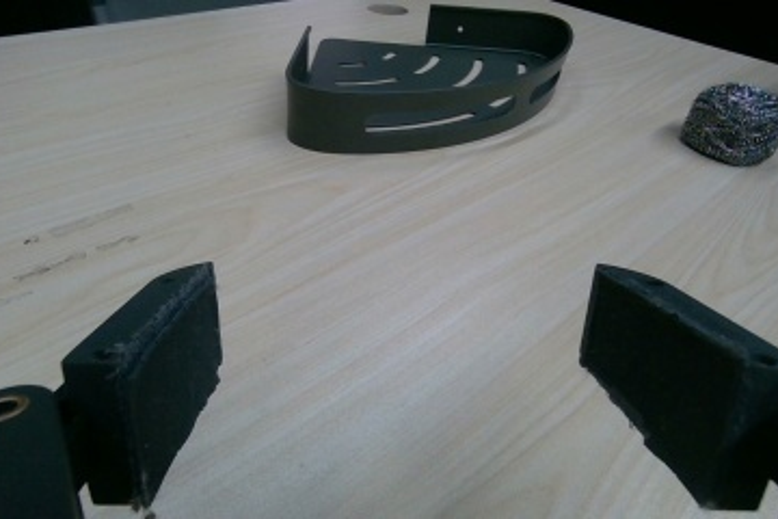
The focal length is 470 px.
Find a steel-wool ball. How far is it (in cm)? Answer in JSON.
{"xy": [735, 107], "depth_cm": 31.1}
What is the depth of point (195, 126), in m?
0.316
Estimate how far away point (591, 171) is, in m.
0.304
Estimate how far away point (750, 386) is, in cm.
6.3
